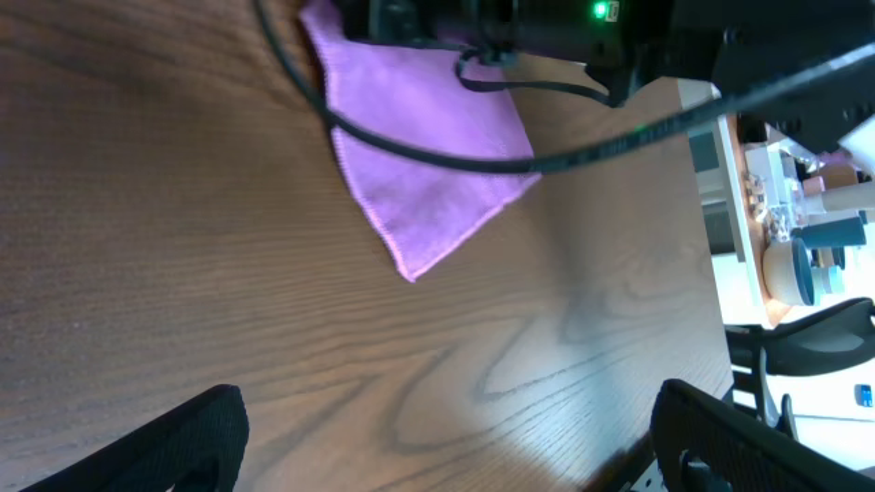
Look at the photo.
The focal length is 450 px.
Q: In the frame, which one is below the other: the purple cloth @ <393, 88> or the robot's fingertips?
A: The robot's fingertips appear below the purple cloth @ <393, 88> in the frame.
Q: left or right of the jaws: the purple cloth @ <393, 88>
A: Confirmed: left.
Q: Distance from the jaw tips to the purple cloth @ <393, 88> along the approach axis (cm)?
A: Around 29.4 cm forward.
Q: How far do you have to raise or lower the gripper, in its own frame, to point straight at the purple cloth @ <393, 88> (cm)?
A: Shift 3.1 cm up.
